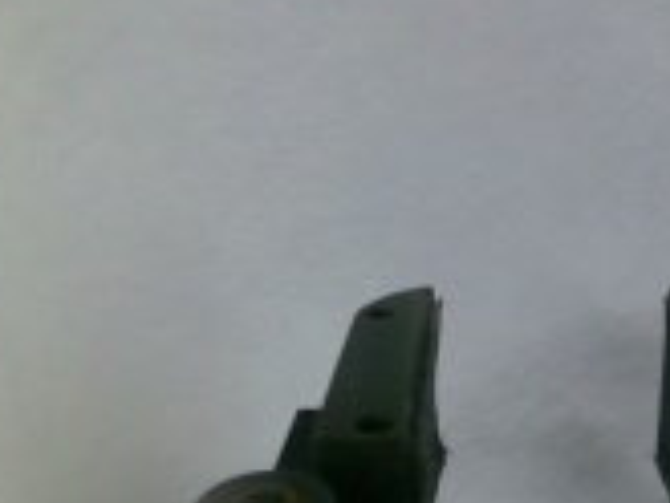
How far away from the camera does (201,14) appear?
24.0cm

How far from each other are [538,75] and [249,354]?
87mm

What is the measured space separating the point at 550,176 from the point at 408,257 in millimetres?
34

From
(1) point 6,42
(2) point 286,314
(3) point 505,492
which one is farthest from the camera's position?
(1) point 6,42

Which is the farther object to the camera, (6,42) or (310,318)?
(6,42)

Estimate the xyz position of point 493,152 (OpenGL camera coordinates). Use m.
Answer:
(0.034, 0.021, -0.186)

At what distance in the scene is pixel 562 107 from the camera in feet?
0.612

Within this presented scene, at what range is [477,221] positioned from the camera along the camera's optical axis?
178mm

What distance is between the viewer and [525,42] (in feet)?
0.653

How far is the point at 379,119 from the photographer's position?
0.201 meters

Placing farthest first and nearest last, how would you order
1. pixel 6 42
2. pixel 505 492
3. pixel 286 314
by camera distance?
pixel 6 42 > pixel 286 314 > pixel 505 492

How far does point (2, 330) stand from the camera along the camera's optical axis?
203 millimetres

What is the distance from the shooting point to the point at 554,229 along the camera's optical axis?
0.561ft

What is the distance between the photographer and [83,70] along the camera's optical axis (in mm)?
242

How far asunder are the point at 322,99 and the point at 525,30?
1.94 inches

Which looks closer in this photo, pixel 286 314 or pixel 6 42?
pixel 286 314

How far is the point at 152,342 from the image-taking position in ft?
0.617

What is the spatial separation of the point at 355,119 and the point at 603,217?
0.063m

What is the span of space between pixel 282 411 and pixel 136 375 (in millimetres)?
34

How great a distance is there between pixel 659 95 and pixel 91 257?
0.129 meters

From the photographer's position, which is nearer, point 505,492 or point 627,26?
point 505,492

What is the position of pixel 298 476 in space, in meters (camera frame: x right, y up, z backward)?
(-0.003, -0.019, -0.073)

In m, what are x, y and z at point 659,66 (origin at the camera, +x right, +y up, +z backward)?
(0.070, 0.040, -0.185)
